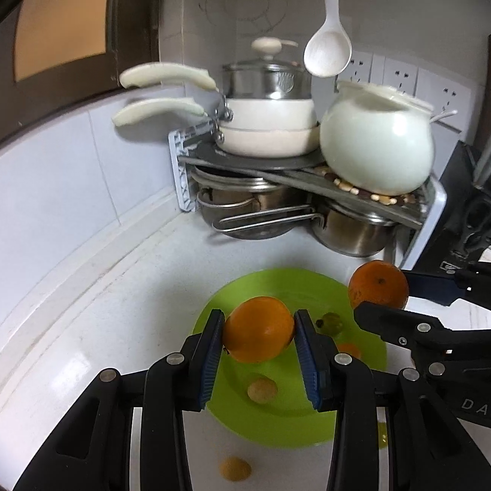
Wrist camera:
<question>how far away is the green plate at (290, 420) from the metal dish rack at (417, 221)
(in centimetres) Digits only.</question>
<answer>25.7</answer>
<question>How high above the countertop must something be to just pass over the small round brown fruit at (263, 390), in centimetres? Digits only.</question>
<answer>2.8</answer>
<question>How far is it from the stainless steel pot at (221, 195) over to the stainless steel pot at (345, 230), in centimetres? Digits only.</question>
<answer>19.1</answer>
